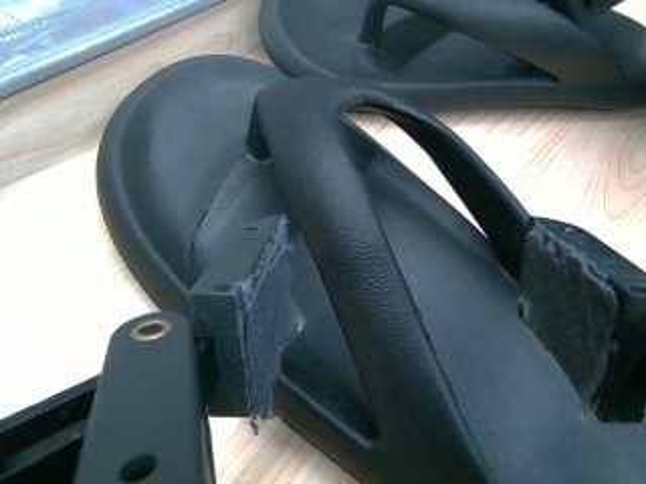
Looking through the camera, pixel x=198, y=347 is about 7 centimetres away.
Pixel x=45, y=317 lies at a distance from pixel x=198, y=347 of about 12 centimetres.
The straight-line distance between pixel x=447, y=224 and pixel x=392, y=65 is 11 centimetres.
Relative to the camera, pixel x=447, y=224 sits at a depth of 18 centimetres.
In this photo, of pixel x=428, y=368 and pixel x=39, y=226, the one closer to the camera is pixel x=428, y=368.
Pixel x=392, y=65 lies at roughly 24 centimetres from the camera.
